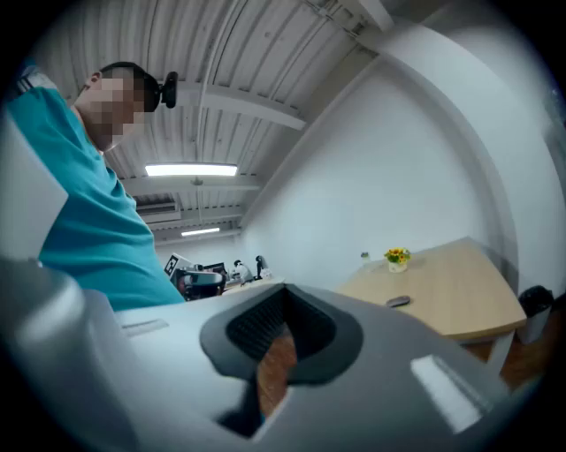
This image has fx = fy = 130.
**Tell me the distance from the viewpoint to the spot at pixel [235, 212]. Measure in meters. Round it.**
4.1

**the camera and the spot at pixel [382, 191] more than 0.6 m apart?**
yes

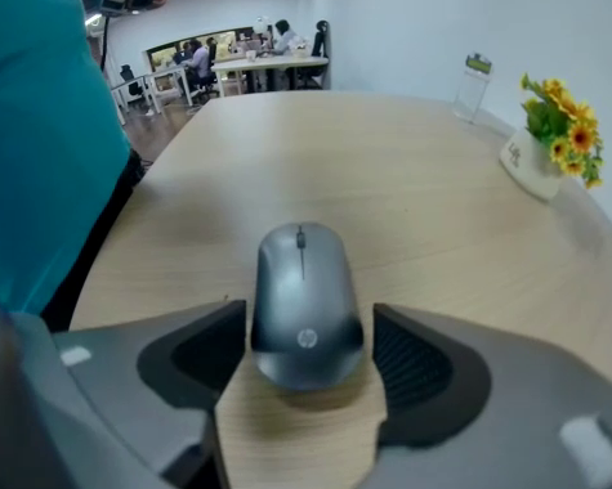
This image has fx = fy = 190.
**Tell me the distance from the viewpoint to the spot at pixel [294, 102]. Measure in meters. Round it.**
0.4

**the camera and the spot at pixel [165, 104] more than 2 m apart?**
yes

